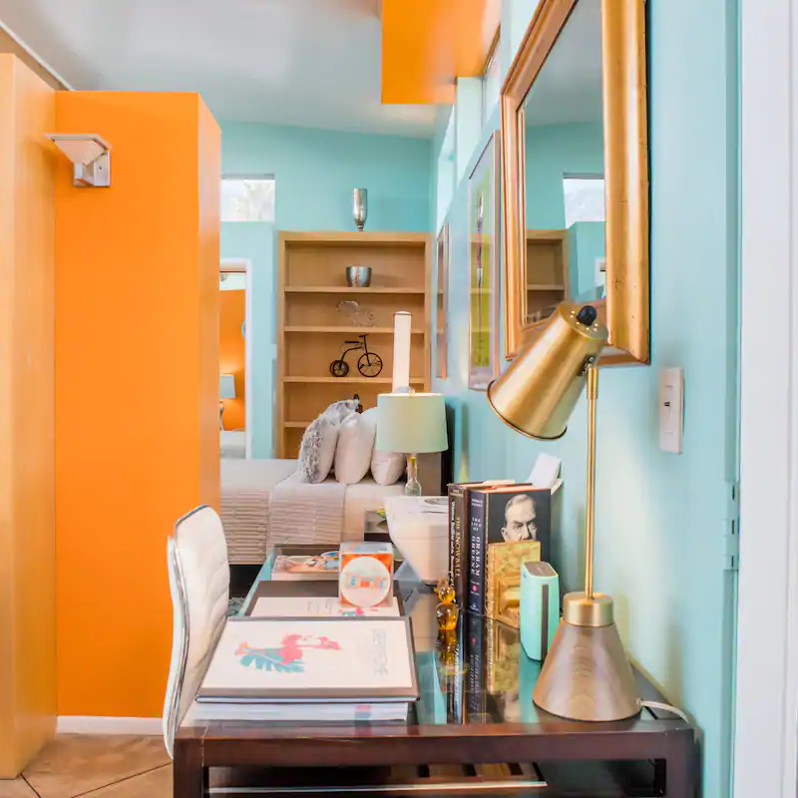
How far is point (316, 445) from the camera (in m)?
4.211
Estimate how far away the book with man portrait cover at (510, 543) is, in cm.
150.5
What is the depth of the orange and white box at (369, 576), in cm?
156.8
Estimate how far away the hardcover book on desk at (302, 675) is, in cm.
110.4
